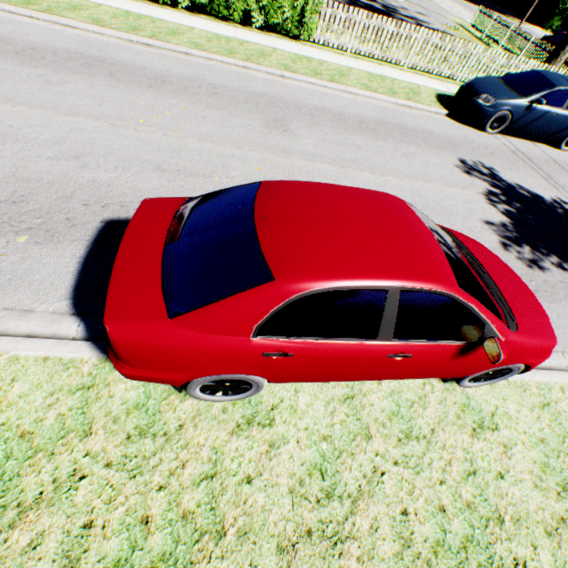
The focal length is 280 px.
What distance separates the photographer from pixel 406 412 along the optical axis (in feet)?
10.5

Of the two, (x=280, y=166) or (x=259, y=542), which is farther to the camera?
(x=280, y=166)

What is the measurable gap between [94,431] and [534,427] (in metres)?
4.80

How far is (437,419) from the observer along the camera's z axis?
3.23m

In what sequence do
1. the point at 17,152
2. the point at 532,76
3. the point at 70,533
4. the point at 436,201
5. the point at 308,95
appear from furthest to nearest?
the point at 532,76
the point at 308,95
the point at 436,201
the point at 17,152
the point at 70,533

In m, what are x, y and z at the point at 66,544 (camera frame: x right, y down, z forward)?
(-1.60, 1.92, 2.09)

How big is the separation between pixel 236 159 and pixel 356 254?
14.0 feet

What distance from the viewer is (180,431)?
265cm

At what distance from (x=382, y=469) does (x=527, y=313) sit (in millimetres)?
2266

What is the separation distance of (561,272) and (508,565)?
17.5 ft

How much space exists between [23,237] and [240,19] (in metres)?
12.3

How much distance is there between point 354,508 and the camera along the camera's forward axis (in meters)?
2.58

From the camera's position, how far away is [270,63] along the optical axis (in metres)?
8.70

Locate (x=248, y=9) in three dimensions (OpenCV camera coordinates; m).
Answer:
(-1.27, -9.71, 10.04)

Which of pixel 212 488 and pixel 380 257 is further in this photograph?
pixel 212 488

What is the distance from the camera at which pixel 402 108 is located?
9.11 metres

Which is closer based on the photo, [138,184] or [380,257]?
[380,257]

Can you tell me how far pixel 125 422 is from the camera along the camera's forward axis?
260 centimetres

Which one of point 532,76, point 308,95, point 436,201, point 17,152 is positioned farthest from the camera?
point 532,76

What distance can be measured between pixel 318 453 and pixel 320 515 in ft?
1.55

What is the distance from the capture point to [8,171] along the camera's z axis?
13.7 feet

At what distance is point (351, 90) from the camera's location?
8.87m

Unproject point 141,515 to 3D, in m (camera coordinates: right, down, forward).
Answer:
(-1.14, 1.84, 2.26)
